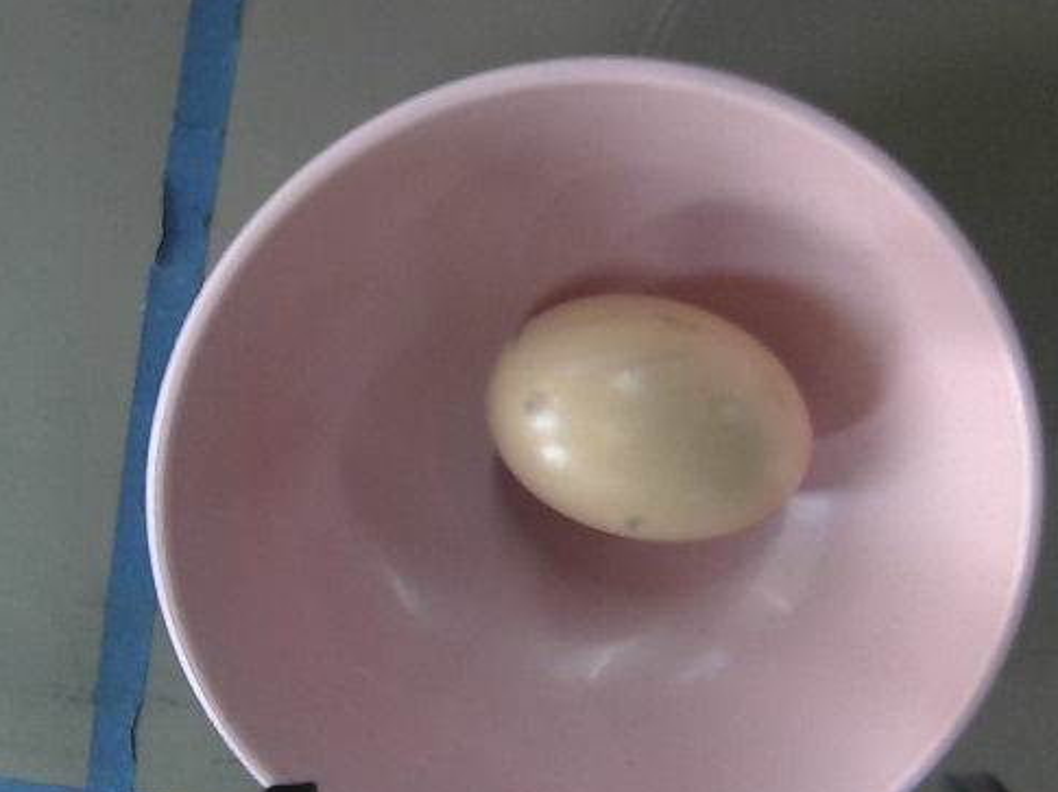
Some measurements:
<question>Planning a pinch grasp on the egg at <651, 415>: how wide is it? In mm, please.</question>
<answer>57 millimetres.</answer>
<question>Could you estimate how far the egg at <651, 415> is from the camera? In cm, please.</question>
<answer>17 centimetres.</answer>
